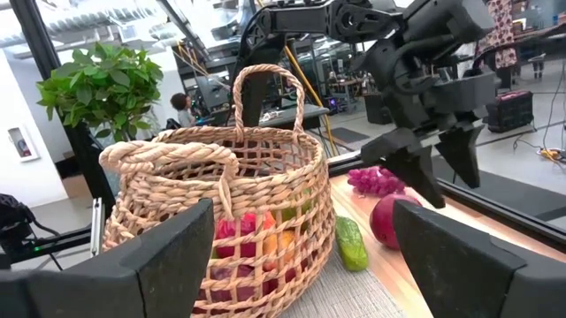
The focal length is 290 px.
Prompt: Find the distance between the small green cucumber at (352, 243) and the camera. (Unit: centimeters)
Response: 40.4

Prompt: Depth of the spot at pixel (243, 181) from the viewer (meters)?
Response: 0.246

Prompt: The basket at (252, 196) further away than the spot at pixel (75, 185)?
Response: no

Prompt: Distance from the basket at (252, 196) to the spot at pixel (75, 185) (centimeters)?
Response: 515.2

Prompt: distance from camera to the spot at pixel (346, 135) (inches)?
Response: 191.6

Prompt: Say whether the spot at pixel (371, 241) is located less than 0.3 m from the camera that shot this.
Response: no

